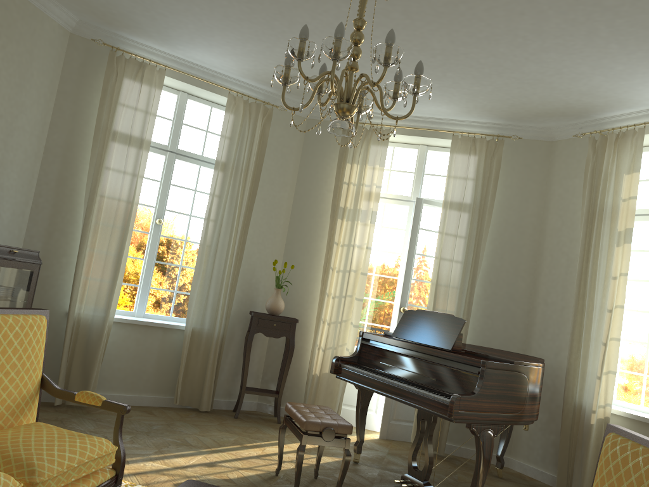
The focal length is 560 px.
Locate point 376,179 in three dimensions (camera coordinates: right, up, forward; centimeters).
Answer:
(59, 72, 637)

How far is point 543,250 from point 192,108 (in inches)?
164

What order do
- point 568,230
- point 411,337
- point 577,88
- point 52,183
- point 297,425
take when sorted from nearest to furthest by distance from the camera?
point 297,425, point 411,337, point 577,88, point 52,183, point 568,230

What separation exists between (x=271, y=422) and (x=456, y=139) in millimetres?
3661

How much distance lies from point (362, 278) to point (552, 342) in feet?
6.72

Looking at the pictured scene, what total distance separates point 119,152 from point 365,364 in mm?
3115

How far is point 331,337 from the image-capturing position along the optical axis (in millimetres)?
6195

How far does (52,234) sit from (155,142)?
1.49m

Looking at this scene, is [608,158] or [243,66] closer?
[608,158]

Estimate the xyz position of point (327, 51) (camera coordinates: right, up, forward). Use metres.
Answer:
(0.01, 0.77, 2.25)

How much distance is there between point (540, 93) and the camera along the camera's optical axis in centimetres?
524

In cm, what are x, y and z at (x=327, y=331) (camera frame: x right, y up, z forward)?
(3, -96, 617)

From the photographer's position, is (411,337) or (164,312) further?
(164,312)

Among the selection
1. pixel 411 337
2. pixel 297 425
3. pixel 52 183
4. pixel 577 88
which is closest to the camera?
pixel 297 425

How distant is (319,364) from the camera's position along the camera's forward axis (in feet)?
20.2

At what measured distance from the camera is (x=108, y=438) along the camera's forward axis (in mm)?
4514

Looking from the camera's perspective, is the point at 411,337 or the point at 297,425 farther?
the point at 411,337

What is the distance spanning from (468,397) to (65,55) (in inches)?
186

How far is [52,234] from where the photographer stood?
5.33 m

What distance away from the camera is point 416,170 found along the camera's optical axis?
22.0ft

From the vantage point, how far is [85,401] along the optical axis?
9.33 feet

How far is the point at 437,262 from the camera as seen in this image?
606 cm

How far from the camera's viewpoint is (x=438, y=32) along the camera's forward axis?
14.5 ft
